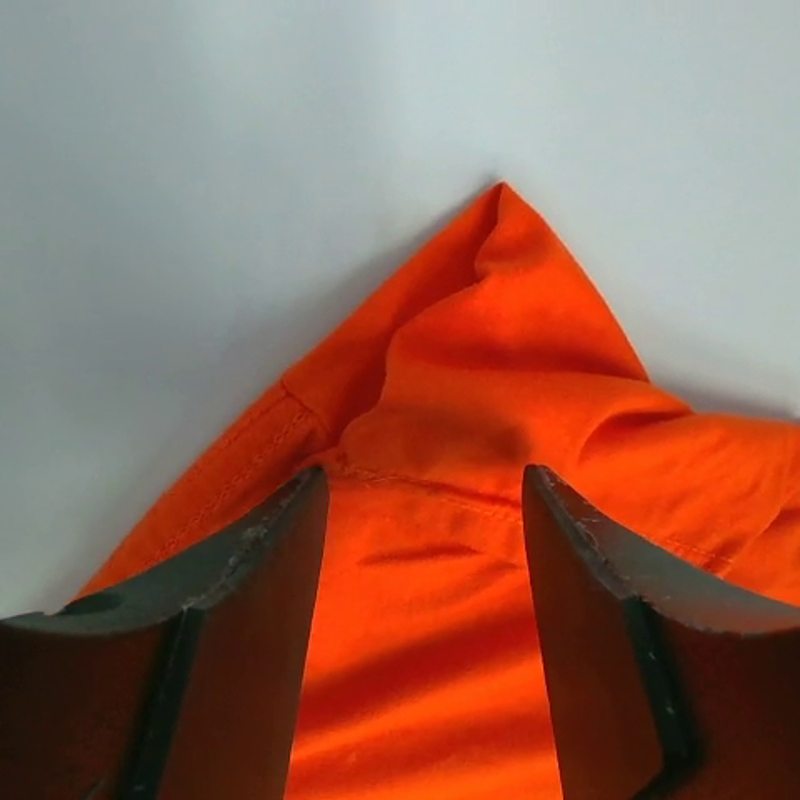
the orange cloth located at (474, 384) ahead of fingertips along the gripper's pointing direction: 2.8 centimetres
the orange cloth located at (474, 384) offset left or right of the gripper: Right: 1.4 centimetres
